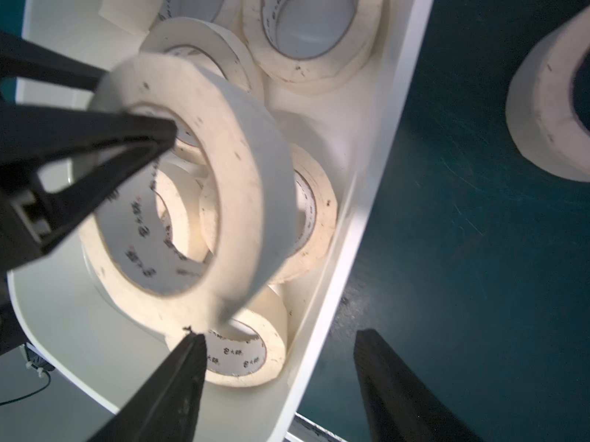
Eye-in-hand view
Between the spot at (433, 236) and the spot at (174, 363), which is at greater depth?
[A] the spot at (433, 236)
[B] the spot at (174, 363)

[A] the spot at (433, 236)

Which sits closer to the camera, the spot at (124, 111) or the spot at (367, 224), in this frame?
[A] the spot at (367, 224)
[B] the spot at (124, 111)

[B] the spot at (124, 111)

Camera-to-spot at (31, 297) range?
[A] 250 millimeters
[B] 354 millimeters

[A] 250 millimeters

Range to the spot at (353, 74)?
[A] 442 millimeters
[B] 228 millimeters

[B] 228 millimeters

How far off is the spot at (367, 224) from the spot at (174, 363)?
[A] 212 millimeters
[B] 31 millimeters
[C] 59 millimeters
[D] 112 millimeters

[A] 212 millimeters

